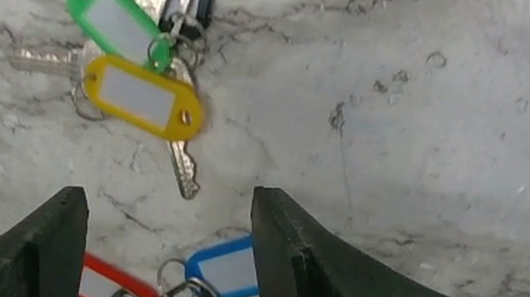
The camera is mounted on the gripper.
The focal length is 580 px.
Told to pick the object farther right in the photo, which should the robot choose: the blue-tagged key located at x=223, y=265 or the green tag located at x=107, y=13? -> the blue-tagged key
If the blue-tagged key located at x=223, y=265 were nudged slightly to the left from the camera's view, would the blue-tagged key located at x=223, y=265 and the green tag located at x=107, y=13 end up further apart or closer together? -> closer together
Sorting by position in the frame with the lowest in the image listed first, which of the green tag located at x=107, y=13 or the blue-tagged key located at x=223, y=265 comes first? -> the blue-tagged key
